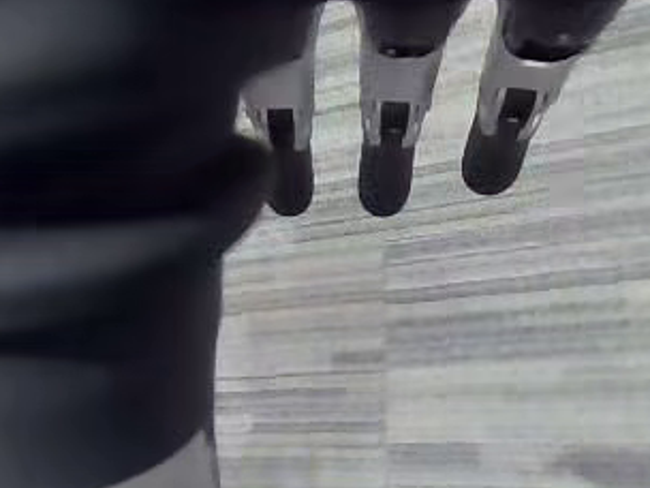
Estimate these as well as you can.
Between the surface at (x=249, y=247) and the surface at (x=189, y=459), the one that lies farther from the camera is the surface at (x=249, y=247).
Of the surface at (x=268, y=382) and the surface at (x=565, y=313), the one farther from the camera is the surface at (x=268, y=382).
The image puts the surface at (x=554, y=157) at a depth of 65 centimeters.
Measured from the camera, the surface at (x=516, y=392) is 59 centimeters away.
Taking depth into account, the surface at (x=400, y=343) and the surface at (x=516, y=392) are 12 centimeters apart.
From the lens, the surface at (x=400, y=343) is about 65 centimeters away.
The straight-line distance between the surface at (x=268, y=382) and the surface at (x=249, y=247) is 16 centimeters.
